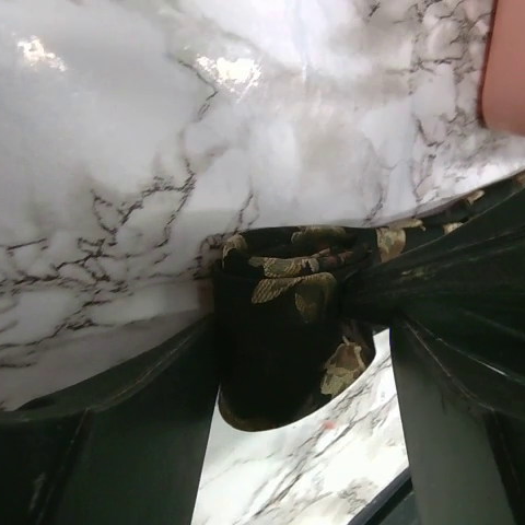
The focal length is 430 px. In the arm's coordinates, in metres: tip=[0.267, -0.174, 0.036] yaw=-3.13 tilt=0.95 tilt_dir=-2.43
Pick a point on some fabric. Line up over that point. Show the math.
Fabric: at (289, 350)
Spot straight below the gripper: (303, 321)
Gap right in the picture ≈ -0.017 m
Gap up in the picture ≈ -0.001 m
Picture right, in the arm's axes = (cos(yaw), sin(yaw)) = (cos(-3.13), sin(-3.13)) = (-1.000, -0.012)
Picture up, in the arm's axes = (-sin(yaw), cos(yaw)) = (0.012, -1.000)
Move = gap right * picture right + gap up * picture up = -0.017 * (-1.000, -0.012) + (-0.001) * (0.012, -1.000) = (0.017, 0.001) m
Target = tip + move = (0.267, -0.174) + (0.017, 0.001) = (0.284, -0.173) m
Length of the move = sqrt(0.017^2 + 0.001^2) = 0.017 m
Lined up to begin with (within 0.02 m)? 0.017 < 0.02, so yes
